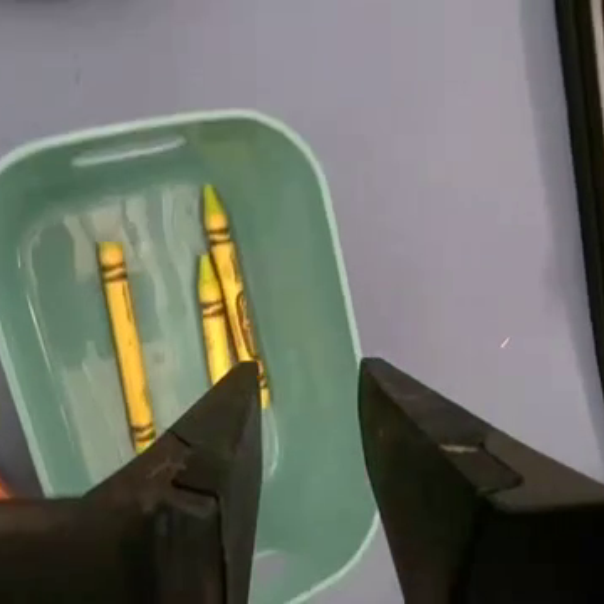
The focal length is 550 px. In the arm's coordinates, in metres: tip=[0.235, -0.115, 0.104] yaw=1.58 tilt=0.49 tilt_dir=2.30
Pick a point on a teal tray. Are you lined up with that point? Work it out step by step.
Teal tray: at (316, 284)
Spot straight below the gripper: (178, 341)
Offset right in the image ~ 0.035 m
Offset up in the image ~ 0.022 m
Image right, in the arm's axes = (cos(yaw), sin(yaw)) = (cos(1.58), sin(1.58)) = (-0.009, 1.000)
Image up, in the arm's axes = (-sin(yaw), cos(yaw)) = (-1.000, -0.009)
Move = offset right * image right + offset up * image up = 0.035 * (-0.009, 1.000) + 0.022 * (-1.000, -0.009) = (-0.022, 0.035) m
New position = tip + move = (0.235, -0.115) + (-0.022, 0.035) = (0.213, -0.080) m
Length of the move = sqrt((-0.022)**2 + 0.035**2) = 0.041 m
Lined up (within 0.02 m)? 0.041 >= 0.02, so no
